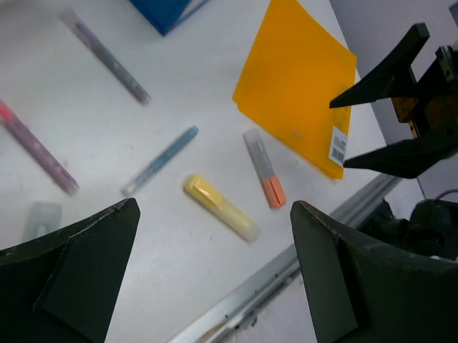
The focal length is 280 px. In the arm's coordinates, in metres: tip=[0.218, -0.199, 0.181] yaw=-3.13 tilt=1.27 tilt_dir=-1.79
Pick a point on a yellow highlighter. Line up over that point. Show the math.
Yellow highlighter: pixel (220, 209)
Going straight down, the gripper lands at: (118, 232)
Gap right in the picture ~ 0.113 m
Gap up in the picture ~ 0.034 m
Picture right, in the arm's axes = (cos(yaw), sin(yaw)) = (cos(-3.13), sin(-3.13)) = (-1.000, -0.012)
Picture up, in the arm's axes = (-sin(yaw), cos(yaw)) = (0.012, -1.000)
Move = gap right * picture right + gap up * picture up = 0.113 * (-1.000, -0.012) + 0.034 * (0.012, -1.000) = (-0.113, -0.035) m
Goal = tip + move = (0.218, -0.199) + (-0.113, -0.035) = (0.105, -0.234) m
Length of the move = sqrt((-0.113)**2 + (-0.035)**2) = 0.118 m
Lined up before moving (within 0.02 m)? 0.118 >= 0.02, so no
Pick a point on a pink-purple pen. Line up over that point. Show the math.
Pink-purple pen: pixel (36, 150)
Going straight down, the gripper lands at: (118, 232)
Gap right in the picture ~ -0.082 m
Gap up in the picture ~ 0.065 m
Picture right, in the arm's axes = (cos(yaw), sin(yaw)) = (cos(-3.13), sin(-3.13)) = (-1.000, -0.012)
Picture up, in the arm's axes = (-sin(yaw), cos(yaw)) = (0.012, -1.000)
Move = gap right * picture right + gap up * picture up = -0.082 * (-1.000, -0.012) + 0.065 * (0.012, -1.000) = (0.083, -0.064) m
Goal = tip + move = (0.218, -0.199) + (0.083, -0.064) = (0.301, -0.263) m
Length of the move = sqrt(0.083**2 + (-0.064)**2) = 0.105 m
Lined up before moving (within 0.02 m)? 0.105 >= 0.02, so no
